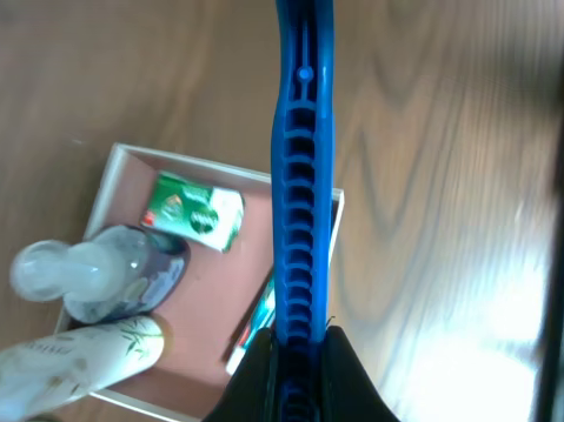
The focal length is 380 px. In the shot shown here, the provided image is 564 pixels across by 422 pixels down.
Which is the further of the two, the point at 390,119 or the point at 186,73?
the point at 186,73

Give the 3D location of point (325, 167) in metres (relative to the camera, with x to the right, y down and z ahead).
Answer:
(0.008, -0.008, 0.069)

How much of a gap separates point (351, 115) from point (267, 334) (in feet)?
1.122

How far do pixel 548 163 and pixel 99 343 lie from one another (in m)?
0.421

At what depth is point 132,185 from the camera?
34.1 centimetres

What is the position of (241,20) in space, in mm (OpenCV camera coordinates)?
(-45, -214, 430)

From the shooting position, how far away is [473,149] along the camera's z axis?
37.6cm

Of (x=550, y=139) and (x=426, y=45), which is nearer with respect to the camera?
(x=550, y=139)

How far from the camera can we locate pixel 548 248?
351 millimetres

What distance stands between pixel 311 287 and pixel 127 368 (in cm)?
26.4

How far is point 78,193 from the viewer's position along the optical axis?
418mm

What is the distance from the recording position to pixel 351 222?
0.377 metres

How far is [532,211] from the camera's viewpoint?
359 mm

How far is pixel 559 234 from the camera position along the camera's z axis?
0.352 m

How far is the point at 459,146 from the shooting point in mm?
378

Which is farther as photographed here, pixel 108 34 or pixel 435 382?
pixel 108 34

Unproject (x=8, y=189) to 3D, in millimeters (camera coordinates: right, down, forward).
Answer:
(-303, -23, 429)

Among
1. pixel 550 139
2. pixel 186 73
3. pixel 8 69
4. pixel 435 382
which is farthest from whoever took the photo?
pixel 8 69

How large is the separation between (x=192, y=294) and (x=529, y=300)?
1.050 feet

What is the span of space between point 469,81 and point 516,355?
271mm

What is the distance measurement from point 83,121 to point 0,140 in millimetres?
101

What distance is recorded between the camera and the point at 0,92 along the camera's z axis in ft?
1.484

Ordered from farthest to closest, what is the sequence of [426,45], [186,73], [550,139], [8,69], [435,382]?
[8,69], [186,73], [426,45], [550,139], [435,382]
